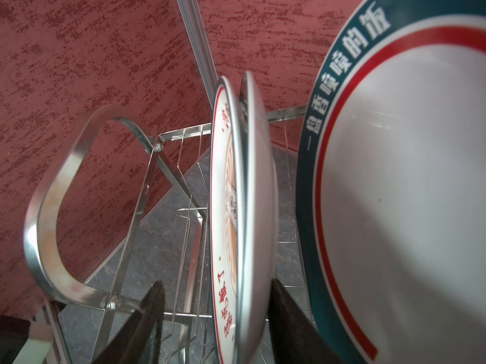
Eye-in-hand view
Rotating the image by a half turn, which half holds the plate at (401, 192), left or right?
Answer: Left.
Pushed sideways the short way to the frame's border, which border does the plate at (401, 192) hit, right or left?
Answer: Right.
